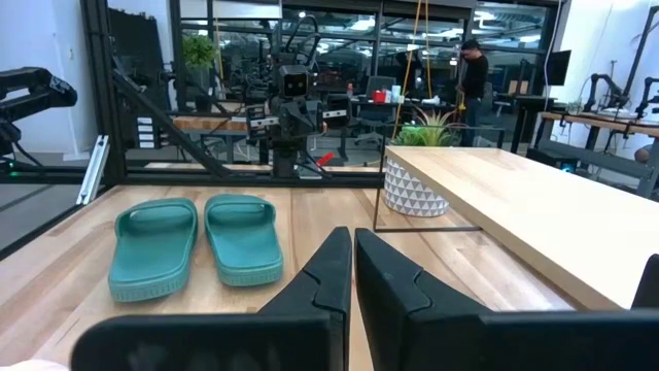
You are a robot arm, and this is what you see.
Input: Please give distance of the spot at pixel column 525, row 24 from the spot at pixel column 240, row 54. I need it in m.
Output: About 4.06 m.
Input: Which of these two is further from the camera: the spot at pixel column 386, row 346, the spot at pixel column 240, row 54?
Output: The spot at pixel column 240, row 54.
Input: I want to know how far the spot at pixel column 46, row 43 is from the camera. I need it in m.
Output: About 3.25 m.
